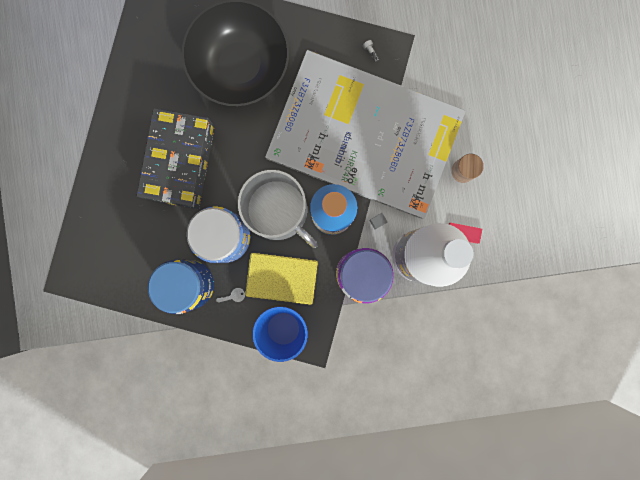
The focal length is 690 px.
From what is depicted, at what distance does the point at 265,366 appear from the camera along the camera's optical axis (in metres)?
1.65

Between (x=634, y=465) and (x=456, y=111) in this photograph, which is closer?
(x=456, y=111)

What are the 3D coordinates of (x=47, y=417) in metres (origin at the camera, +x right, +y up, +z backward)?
(-0.651, -0.424, -1.643)

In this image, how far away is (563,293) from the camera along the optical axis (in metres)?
1.65

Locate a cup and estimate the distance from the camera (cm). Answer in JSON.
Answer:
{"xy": [280, 334], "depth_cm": 100.0}

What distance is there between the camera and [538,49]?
40.08 inches

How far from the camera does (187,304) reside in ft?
2.92

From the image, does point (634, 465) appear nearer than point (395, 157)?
No

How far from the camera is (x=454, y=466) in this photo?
130.8 centimetres

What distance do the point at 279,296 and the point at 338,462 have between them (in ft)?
2.02

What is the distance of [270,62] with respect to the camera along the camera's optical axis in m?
1.01

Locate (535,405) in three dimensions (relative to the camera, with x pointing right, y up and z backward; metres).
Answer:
(0.514, -0.395, -1.641)

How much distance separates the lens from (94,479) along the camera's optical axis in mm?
1638

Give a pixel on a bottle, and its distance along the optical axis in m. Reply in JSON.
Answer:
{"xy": [433, 255], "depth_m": 0.771}

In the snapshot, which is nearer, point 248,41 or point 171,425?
point 248,41

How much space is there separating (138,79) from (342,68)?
30.2 centimetres

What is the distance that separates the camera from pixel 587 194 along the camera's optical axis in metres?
1.01

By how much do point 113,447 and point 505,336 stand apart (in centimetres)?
97.3

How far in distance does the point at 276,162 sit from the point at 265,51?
16.4 cm
